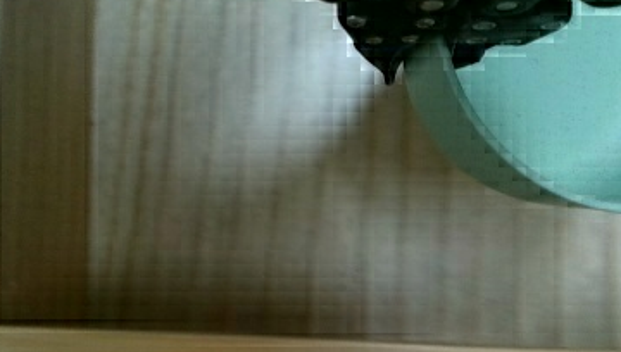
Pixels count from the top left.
**Question:** Estimate depth: the spot at pixel 142,130. Give it in centimeters. Tell me briefly.
**Answer:** Estimated at 25.9 centimeters.

**Question:** For this image, determine the depth of the spot at pixel 271,335. Give it in centimeters. Tell me briefly.
**Answer:** 25.4 centimeters.

**Question:** So how far is the spot at pixel 271,335 from the spot at pixel 533,232, in centimeters? Tell me briefly.
**Answer:** Close to 13.7 centimeters.

**Question:** Estimate how far from the lens the spot at pixel 533,232 is. Give it in centimeters. Answer in a sentence.
**Answer:** It's 26.2 centimeters away.

**Question:** For this image, determine the depth of the spot at pixel 523,326. Give it in centimeters. Tell me briefly.
**Answer:** About 25.6 centimeters from the camera.

**Question:** How far is the spot at pixel 466,230 located from the spot at pixel 247,12, in centimeters? Tell me briefly.
**Answer:** ~15.3 centimeters

